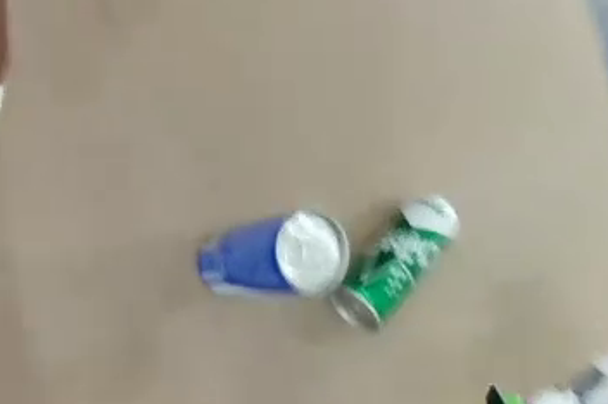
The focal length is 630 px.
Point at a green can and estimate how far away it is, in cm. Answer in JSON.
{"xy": [387, 271], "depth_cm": 51.8}
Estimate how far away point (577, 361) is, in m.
0.706
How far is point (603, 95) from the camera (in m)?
0.794
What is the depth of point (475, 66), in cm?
66.3
